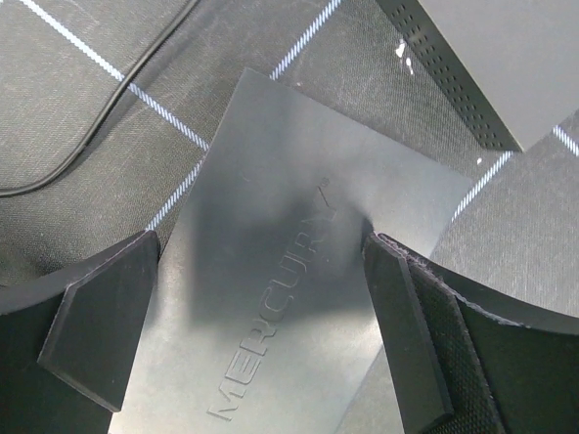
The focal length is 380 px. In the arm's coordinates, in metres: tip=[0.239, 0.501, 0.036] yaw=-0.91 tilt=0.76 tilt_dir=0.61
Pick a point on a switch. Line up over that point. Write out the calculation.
Switch: at (276, 296)
Spot straight below the gripper: (260, 245)
Error right in the picture ≈ 0.006 m
Error up in the picture ≈ -0.021 m
Picture right, in the arm's axes = (cos(yaw), sin(yaw)) = (cos(-0.91), sin(-0.91)) = (0.614, -0.790)
Picture up, in the arm's axes = (-sin(yaw), cos(yaw)) = (0.790, 0.614)
Move = error right × picture right + error up × picture up = 0.006 × (0.614, -0.790) + (-0.021) × (0.790, 0.614) = (-0.013, -0.018) m
Target = tip + move = (0.239, 0.501) + (-0.013, -0.018) = (0.226, 0.483) m
Length of the move = √((-0.013)² + (-0.018)²) = 0.022 m
Lined up before moving (within 0.02 m)? 0.022 ≥ 0.02, so no
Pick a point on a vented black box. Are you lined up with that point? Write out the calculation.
Vented black box: at (481, 53)
Spot straight below the gripper: (260, 245)
Error right in the picture ≈ 0.083 m
Error up in the picture ≈ 0.074 m
Picture right, in the arm's axes = (cos(yaw), sin(yaw)) = (cos(-0.91), sin(-0.91)) = (0.614, -0.790)
Picture up, in the arm's axes = (-sin(yaw), cos(yaw)) = (0.790, 0.614)
Move = error right × picture right + error up × picture up = 0.083 × (0.614, -0.790) + 0.074 × (0.790, 0.614) = (0.109, -0.020) m
Target = tip + move = (0.239, 0.501) + (0.109, -0.020) = (0.348, 0.481) m
Length of the move = √(0.109² + (-0.020)²) = 0.111 m
Lined up (within 0.02 m)? 0.111 ≥ 0.02, so no
